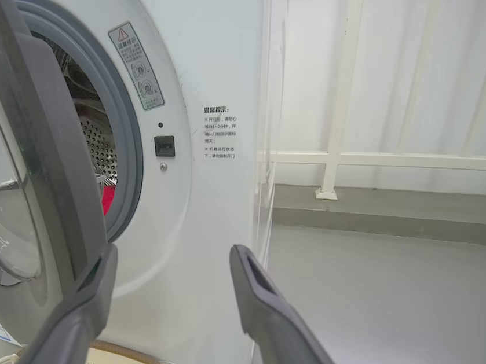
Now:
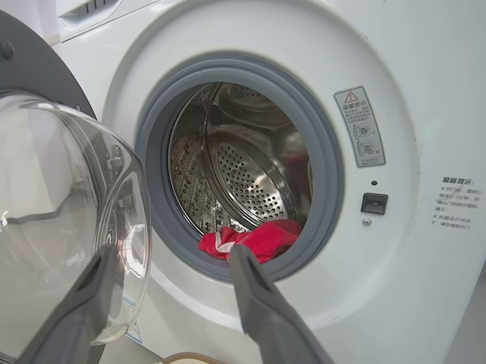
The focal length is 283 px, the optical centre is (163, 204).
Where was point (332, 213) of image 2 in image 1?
[135, 163]
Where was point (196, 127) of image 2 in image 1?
hidden
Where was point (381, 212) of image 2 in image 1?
[172, 154]
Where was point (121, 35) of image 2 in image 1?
out of view
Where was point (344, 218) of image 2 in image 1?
[146, 166]
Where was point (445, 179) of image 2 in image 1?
[206, 109]
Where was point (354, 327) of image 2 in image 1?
[174, 274]
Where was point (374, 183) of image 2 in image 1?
[160, 125]
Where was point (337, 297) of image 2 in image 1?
[158, 248]
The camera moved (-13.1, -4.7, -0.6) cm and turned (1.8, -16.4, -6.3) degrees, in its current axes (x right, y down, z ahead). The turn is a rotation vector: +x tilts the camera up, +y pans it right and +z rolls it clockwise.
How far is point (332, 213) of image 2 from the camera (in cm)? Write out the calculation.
Match in image 1: (135, 163)
Lens distortion: small
Corrected for the turn = (135, 163) rotated by (-1.8, 16.4, 6.3) degrees = (221, 173)
Shift in x = 221 - 332 = -111 px
Pixels from centre = 221 - 163 = 58 px
Depth = (focal length × move right - pixels from centre × move ahead) / shift = (283 × (-13.1) - 58 × (-0.6)) / (-111) = (-3707.3 - (-34.8)) / (-111) = -3672.5 / (-111) = 33.1 cm
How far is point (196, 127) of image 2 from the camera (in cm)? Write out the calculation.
Match in image 1: hidden, so can't triangulate
Estimated depth ≈ 70.2 cm
